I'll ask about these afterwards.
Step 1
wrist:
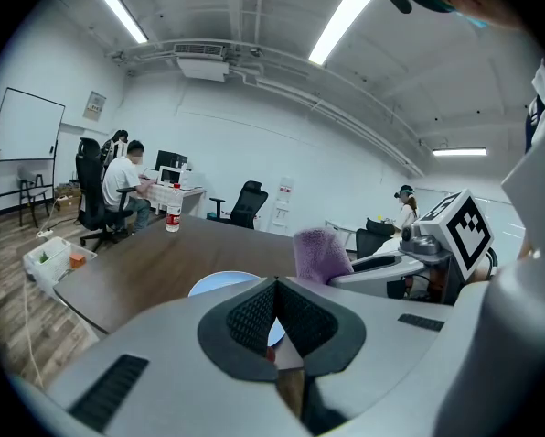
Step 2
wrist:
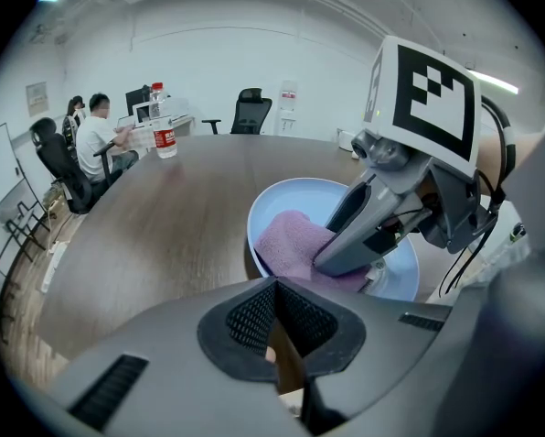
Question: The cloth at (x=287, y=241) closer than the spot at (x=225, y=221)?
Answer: yes

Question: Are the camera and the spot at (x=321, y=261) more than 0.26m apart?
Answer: no

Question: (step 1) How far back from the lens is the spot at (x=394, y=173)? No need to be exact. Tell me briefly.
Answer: Around 3.6m.

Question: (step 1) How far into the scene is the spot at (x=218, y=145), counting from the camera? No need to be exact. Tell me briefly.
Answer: About 2.7m from the camera.

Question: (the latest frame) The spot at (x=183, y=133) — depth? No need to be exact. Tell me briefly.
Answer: 1.8m, roughly.

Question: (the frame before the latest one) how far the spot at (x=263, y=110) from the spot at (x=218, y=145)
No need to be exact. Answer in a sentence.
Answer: That's roughly 1.3m.

